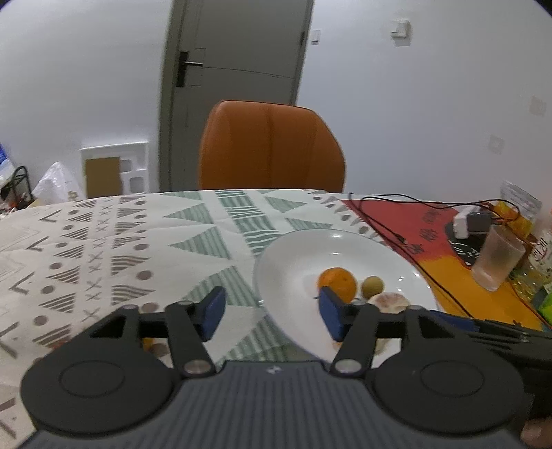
Q: What's the distance to point x=385, y=136 from the camera position?
A: 95.3 cm
Q: At what distance from the camera does point x=73, y=303 appear?
A: 19.3 cm
Q: Distance of point x=128, y=94 from the lens?
A: 116.5 cm
Q: Pick the nearer of point x=199, y=25 and point x=132, y=172.
A: point x=199, y=25
